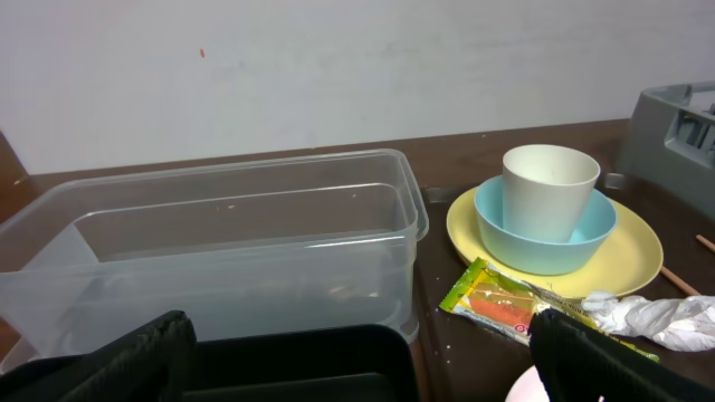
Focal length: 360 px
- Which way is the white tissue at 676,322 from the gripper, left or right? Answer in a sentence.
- With respect to the fingers, the white tissue at 676,322 is located on the right.
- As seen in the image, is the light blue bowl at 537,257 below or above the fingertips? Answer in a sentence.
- The light blue bowl at 537,257 appears above the fingertips in the image.
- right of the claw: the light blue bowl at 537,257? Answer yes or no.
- yes
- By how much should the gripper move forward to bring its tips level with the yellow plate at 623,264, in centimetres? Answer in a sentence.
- Along the gripper's pointing direction, the yellow plate at 623,264 lies ahead of the fingertips by 18.4 centimetres.
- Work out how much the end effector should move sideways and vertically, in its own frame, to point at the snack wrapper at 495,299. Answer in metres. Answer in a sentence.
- Aligning the claw with the snack wrapper at 495,299 in the end effector's frame takes 0.106 metres to the right and 0.123 metres down.
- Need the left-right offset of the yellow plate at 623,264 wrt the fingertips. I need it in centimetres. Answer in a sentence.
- To line the gripper up with the yellow plate at 623,264, it needs to move 22.6 centimetres to the right.
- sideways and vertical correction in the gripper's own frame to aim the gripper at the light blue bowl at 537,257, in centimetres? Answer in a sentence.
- The in-plane displacement from the gripper axis to the light blue bowl at 537,257 amounts to 14.7 centimetres to the right and 10.2 centimetres down.
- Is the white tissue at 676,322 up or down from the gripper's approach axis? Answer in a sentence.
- For pointing at the white tissue at 676,322, the required vertical shift in the gripper's frame is down.
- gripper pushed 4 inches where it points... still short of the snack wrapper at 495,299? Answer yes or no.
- yes
